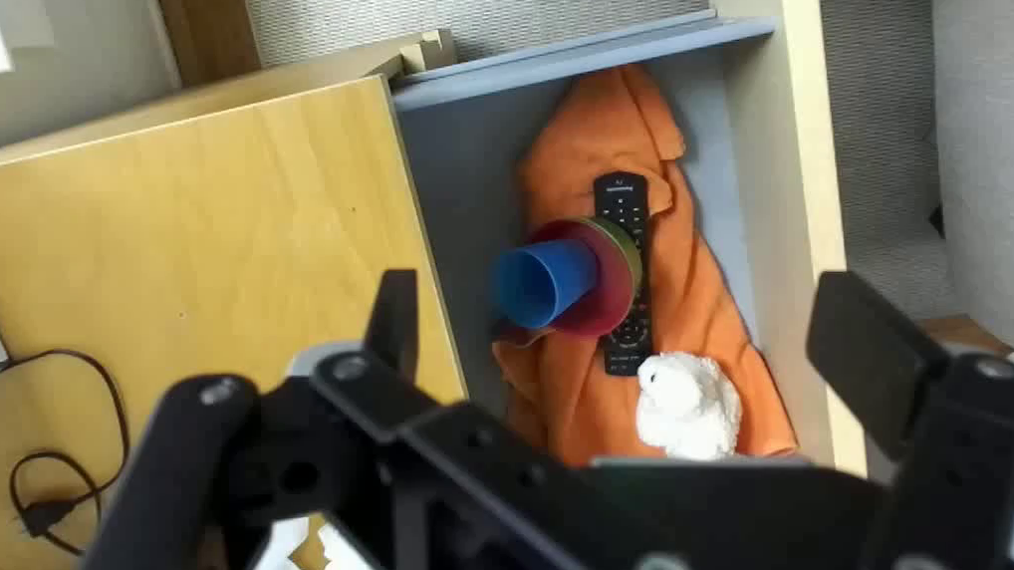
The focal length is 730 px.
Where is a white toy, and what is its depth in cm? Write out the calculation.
Pixel: (690, 404)
Edges: (637, 403), (741, 409)
Size in pixels = sqrt((741 - 637)^2 + (409 - 403)^2) = 104 px
Real size: about 10.2 cm
Depth = focal length * real size / size in pixels = 730 * 10.2 / 104 = 71.6 cm
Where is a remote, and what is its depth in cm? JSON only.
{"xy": [623, 201], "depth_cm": 70.8}
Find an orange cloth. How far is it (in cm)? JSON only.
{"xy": [583, 156], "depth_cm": 70.8}
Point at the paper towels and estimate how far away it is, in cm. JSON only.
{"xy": [288, 543], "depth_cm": 59.7}
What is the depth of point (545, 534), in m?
0.073
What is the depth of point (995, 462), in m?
0.087
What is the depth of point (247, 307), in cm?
55.2
